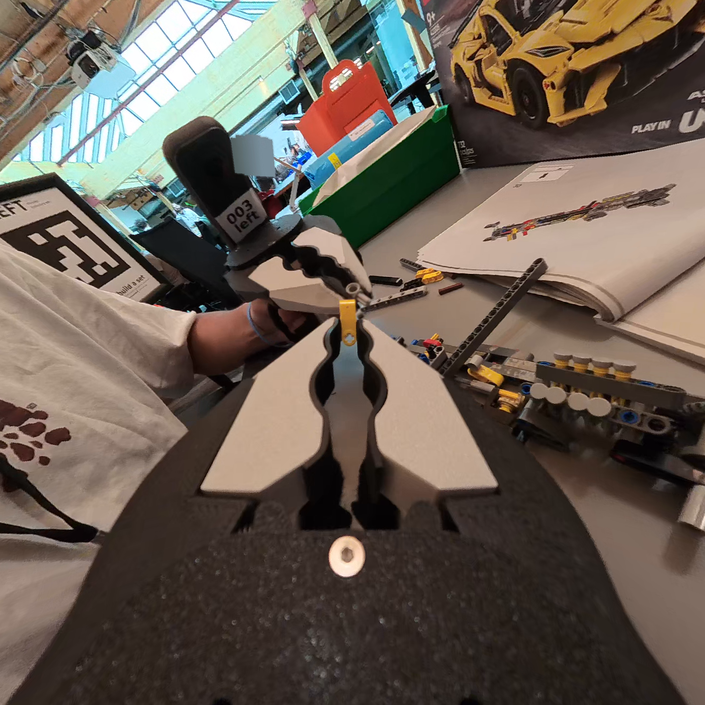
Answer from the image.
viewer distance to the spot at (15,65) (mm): 3243
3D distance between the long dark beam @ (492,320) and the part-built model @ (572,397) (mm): 87
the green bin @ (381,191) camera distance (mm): 503
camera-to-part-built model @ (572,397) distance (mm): 132
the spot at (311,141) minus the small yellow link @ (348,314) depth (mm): 1295
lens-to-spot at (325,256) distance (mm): 183
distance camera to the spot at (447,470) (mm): 68
